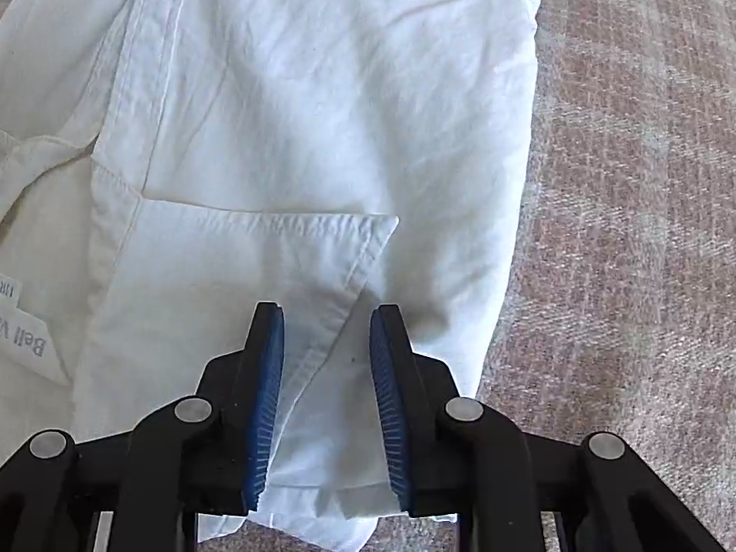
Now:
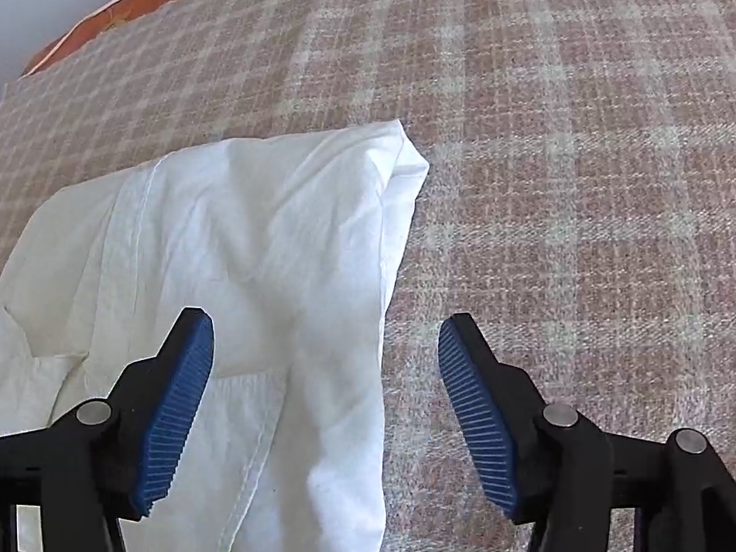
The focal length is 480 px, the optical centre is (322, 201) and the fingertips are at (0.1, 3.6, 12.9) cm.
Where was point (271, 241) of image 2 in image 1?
[389, 56]
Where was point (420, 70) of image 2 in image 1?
out of view
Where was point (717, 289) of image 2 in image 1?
out of view
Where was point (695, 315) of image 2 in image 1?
out of view
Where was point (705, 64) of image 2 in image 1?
out of view
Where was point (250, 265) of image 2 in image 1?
[350, 76]
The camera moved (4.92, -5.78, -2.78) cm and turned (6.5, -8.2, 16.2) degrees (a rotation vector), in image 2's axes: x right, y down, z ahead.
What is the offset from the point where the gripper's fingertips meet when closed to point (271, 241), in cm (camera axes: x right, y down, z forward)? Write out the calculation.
In image 1: (389, 56)
Lens distortion: small
Without the rotation = (389, 56) rotated by (-6.5, 8.2, -16.2) degrees = (421, 88)
Shift in y = 88 - 241 = -153 px
Pixels from centre = 88 - 201 = -113 px
Depth = (focal length * move down - pixels from centre * move ahead) / shift = (480 * (-5.78) - (-113) * (-2.78)) / (-153) = (-2774.4 - 314.14) / (-153) = -3088.54 / (-153) = 20.2 cm
Right of the camera = (x - centre x) * depth / focal length = (271 - 322) * 20.2 / 480 = -2.1 cm
Down from the camera = (y - centre y) * depth / focal length = (241 - 201) * 20.2 / 480 = 1.7 cm
Offset = (right, down, depth) - fingertips = (-2.1, 1.7, 20.2) - (0.1, 3.6, 12.9) = (-2.2, -1.9, 7.3) cm
Would the fingertips close on that exact spot? no
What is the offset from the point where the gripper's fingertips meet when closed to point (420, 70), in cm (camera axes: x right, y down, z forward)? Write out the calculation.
In image 1: out of view, so can't triangulate
Depth ≈ 23.8 cm
Right of the camera ≈ 5.1 cm
Down from the camera ≈ -6.8 cm
Offset = (right, down, depth) - fingertips = (5.1, -6.8, 23.8) - (0.1, 3.6, 12.9) = (5.0, -10.4, 10.9) cm
Would the fingertips close on that exact spot? no
